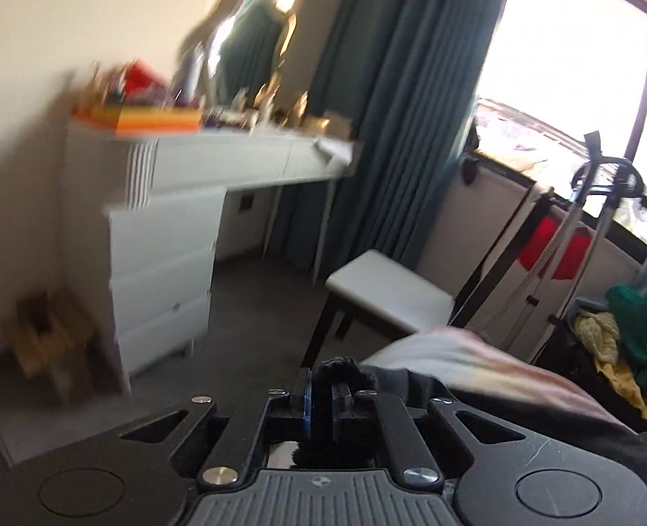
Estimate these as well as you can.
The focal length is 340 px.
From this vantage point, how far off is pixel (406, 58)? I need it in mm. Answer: 1582 mm.
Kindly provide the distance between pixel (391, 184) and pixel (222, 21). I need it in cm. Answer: 115.7 cm.
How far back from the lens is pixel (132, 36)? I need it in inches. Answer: 35.8 in.
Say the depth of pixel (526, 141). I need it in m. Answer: 1.510 m.
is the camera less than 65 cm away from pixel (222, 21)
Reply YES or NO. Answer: NO.
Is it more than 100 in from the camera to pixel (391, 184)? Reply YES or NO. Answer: NO.
